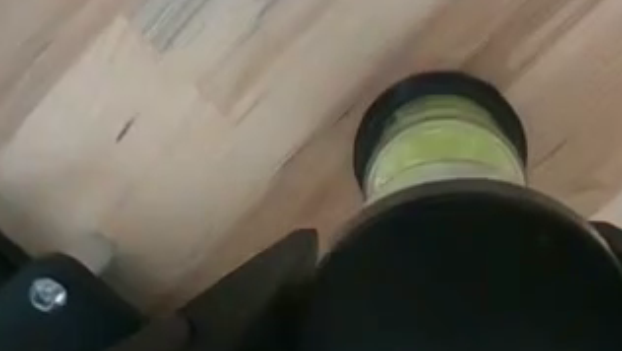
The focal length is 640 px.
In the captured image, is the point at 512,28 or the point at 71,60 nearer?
the point at 512,28

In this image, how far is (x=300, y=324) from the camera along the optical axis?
0.272 ft

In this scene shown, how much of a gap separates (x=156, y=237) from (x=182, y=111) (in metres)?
0.04

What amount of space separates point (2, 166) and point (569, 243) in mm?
169

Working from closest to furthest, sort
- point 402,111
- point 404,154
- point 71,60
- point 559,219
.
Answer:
point 559,219 < point 404,154 < point 402,111 < point 71,60

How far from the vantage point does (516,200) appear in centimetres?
7.5

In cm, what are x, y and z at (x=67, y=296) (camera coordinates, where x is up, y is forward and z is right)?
(-3.1, 17.6, -6.2)

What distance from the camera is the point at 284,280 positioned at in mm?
85

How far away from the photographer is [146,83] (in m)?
0.18

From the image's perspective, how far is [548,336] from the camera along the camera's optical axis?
0.253 feet

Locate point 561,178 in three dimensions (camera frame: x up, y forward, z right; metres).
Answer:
(-0.001, 0.170, 0.070)

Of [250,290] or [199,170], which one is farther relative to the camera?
[199,170]

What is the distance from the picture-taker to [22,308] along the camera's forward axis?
0.18 meters

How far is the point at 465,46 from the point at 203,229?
0.09m

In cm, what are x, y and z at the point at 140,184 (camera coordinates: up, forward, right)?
(-0.2, 19.0, -4.8)

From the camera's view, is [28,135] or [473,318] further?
[28,135]

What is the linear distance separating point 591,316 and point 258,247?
12.5 cm

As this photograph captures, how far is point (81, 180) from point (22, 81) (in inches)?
1.23

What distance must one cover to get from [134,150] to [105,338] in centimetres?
5.1

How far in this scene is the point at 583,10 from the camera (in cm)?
15.6

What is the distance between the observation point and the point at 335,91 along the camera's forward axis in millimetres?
173

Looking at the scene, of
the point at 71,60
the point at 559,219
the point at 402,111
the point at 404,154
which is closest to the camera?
the point at 559,219

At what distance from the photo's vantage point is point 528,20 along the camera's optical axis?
159mm
